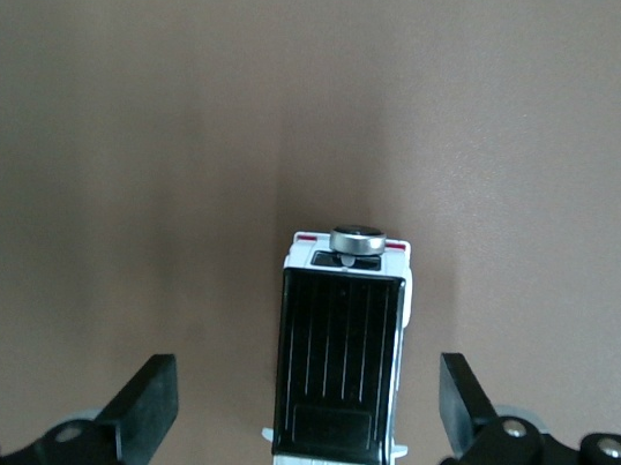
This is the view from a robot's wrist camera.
Is the straight-line distance between the gripper's fingertips and the round silver disc at most 2 cm?
Answer: no
Would a straight-line move of 4.6 cm from the gripper's fingertips be too short to reach the jeep toy?
Answer: no
